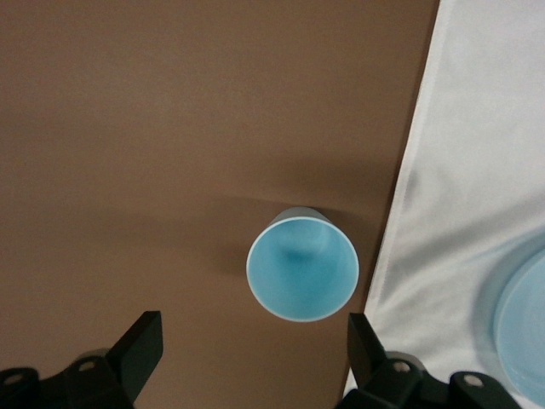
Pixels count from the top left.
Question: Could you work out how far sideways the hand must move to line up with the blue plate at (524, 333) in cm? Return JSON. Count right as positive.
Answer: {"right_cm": 24.9}

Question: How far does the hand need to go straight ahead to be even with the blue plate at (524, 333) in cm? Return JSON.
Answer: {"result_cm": 14.5}

